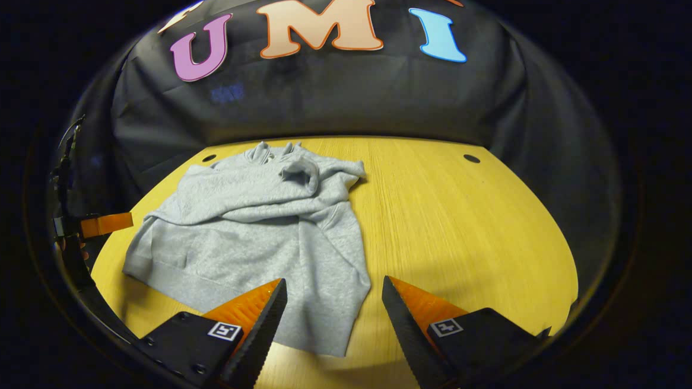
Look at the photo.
<question>the table seen at (464, 222) further from lens than point (295, 279)</question>
<answer>yes</answer>
<question>Report the depth value at point (257, 175). (in centimetres)</question>
<answer>roughly 34.9 centimetres</answer>
<question>How far back from the lens is point (336, 217)? (in centimetres)</question>
<answer>roughly 26.9 centimetres</answer>
<question>Point (435, 299) — depth? (in centimetres)</question>
<answer>roughly 9.7 centimetres</answer>
<question>What's the camera depth reading for point (366, 294)? (in centimetres)</question>
<answer>roughly 18.1 centimetres</answer>
<question>Straight-line distance, the table seen at (464, 222) to point (295, 279)? (in centimetres)</question>
<answer>roughly 27.5 centimetres</answer>
<question>between point (267, 107) and point (180, 210) which is further from camera</question>
<answer>point (267, 107)</answer>
<question>How much distance lies between point (257, 175) and point (336, 217), point to point? (in centimetres)</question>
<answer>roughly 19.7 centimetres</answer>
